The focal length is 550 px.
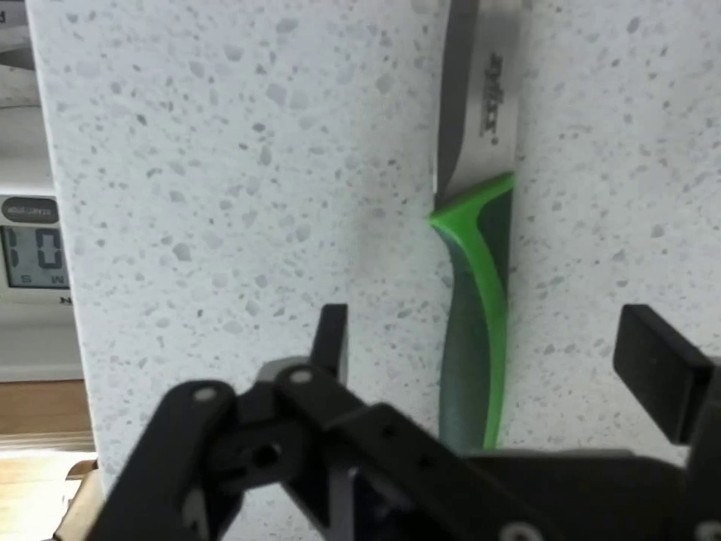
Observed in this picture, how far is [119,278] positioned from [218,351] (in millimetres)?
35

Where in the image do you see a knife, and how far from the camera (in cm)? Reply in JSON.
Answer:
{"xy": [475, 285], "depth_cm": 16.5}

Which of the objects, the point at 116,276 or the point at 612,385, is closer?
the point at 116,276

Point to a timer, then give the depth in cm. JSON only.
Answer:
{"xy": [35, 245], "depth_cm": 29.2}

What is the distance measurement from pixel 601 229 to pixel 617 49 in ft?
0.17

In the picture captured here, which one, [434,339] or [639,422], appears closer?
[434,339]

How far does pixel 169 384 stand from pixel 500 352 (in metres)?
0.10

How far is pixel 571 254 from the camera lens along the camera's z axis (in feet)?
0.57

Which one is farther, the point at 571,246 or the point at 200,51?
the point at 571,246

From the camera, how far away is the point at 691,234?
6.89 inches

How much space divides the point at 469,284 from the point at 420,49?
0.223 feet

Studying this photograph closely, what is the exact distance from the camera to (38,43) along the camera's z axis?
0.443ft

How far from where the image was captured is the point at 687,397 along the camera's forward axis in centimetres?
12.4

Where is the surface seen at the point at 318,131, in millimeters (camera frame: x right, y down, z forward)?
(-11, -38, 150)

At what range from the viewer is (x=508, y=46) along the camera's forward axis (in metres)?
0.15

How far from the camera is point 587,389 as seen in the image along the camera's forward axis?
0.19 metres

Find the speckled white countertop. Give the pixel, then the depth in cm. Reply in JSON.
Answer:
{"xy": [231, 149], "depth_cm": 14.9}

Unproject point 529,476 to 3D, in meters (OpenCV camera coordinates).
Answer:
(0.028, 0.034, 0.089)

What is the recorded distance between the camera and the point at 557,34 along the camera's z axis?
0.15 meters

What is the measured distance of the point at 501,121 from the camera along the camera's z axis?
153mm
